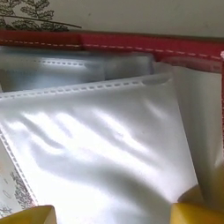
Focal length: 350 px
**Kindly provide the distance between the spot at pixel [182, 9] and the pale leaf at [108, 179]. No need to be exact.**
5 centimeters.

**Kindly provide the distance between the spot at pixel [59, 108] and the spot at pixel [32, 131]. No need to be exact.**
2 centimeters.

**Kindly provide the distance between the spot at pixel [67, 166] and the spot at pixel [146, 14]. No need to be exact.**
6 centimeters.

**Kindly provide the distance between the spot at pixel [186, 33] and the spot at pixel [113, 114]. No need to be exact.**
3 centimeters.

**Of the two, the spot at pixel [32, 131] and the spot at pixel [146, 14], which is closest to the camera?**
The spot at pixel [146, 14].

**How much distance separates the camera from the pale leaf at [108, 179]? No need to be exact.**
10 centimeters.

**What's the camera depth reading for the spot at pixel [67, 166]? No need to be exact.**
11 centimeters.

